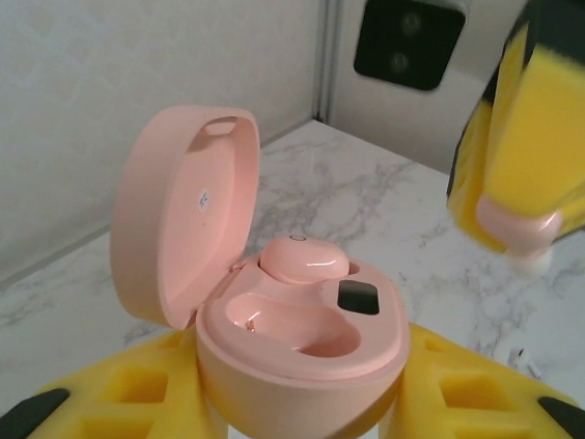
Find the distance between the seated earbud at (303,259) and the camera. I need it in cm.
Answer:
Roughly 8.8 centimeters
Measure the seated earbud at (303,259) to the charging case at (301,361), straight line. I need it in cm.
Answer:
Roughly 3.2 centimeters
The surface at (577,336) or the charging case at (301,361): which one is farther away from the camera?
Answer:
The surface at (577,336)
